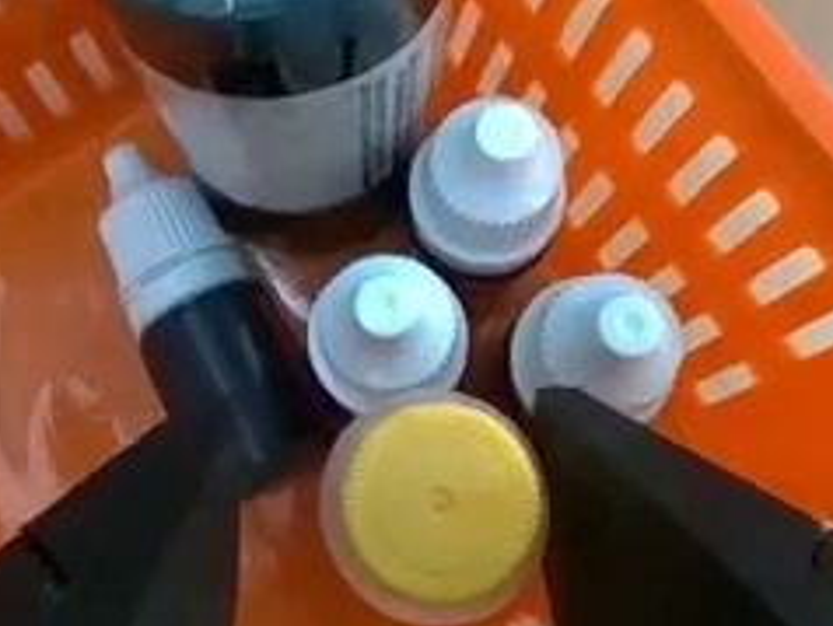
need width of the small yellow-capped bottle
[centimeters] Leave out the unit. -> 1.7
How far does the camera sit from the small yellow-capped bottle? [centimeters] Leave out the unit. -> 8.9
